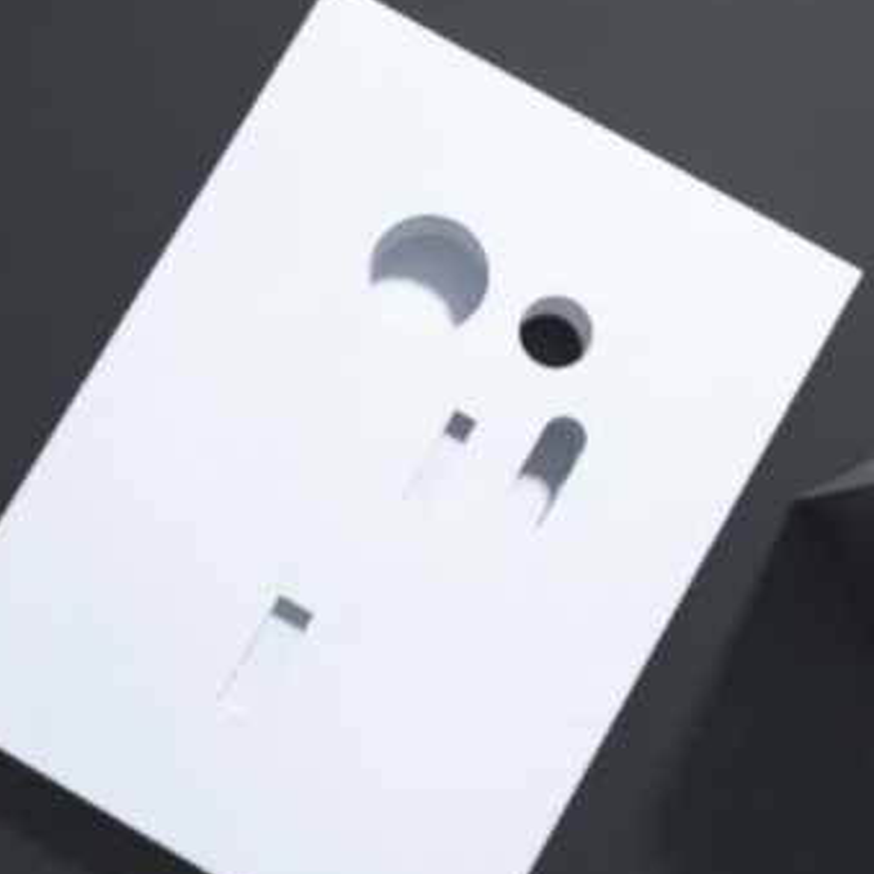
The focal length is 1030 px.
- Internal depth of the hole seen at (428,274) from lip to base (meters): 0.015
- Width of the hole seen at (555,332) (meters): 0.019
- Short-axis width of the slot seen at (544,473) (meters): 0.011
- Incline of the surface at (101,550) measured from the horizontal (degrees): 0
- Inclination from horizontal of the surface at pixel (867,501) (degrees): 90
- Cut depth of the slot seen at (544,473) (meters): 0.015
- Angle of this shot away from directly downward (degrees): 8
